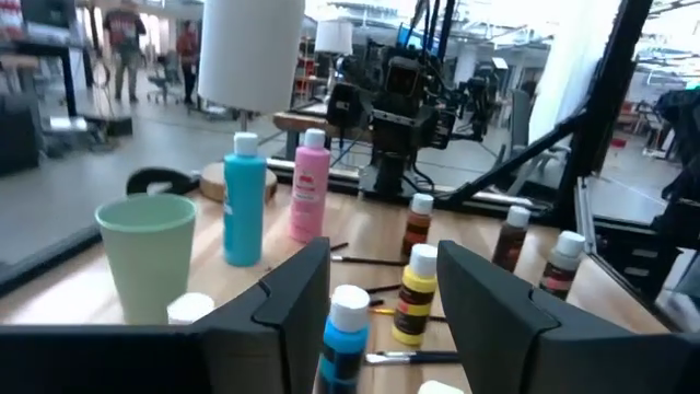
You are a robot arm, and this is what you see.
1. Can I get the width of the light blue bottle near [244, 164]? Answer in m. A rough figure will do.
0.04 meters
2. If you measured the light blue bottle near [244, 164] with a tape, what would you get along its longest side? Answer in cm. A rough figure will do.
17 centimeters
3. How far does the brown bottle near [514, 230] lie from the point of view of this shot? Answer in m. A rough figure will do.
0.51 meters
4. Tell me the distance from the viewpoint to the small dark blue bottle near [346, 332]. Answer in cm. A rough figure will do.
26 centimeters
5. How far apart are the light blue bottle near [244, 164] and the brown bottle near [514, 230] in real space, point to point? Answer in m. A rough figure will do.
0.38 meters
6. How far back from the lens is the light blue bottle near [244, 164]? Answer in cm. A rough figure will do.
41 centimeters
